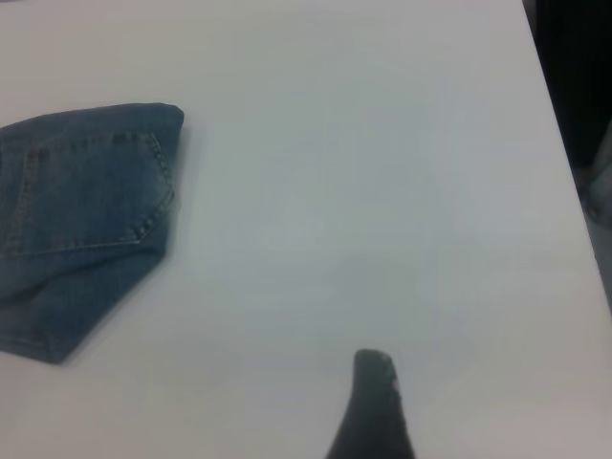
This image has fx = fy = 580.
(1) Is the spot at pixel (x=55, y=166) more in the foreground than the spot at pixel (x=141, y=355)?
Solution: No
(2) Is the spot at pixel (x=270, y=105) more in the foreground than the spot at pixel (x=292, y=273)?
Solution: No
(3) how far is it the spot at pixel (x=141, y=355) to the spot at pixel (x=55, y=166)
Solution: About 21.8 cm.
